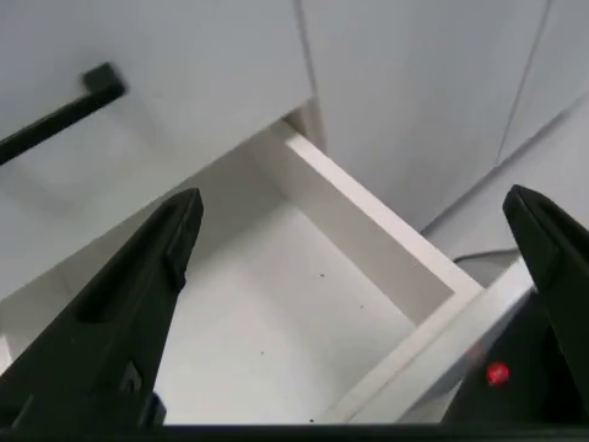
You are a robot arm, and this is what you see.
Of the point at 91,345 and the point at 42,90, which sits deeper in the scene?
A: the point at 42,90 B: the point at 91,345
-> A
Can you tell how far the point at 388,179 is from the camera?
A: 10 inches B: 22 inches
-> B
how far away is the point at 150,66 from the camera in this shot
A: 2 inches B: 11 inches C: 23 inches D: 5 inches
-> B
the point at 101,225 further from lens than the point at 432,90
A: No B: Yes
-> A
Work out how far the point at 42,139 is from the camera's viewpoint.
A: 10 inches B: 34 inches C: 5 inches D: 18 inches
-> A
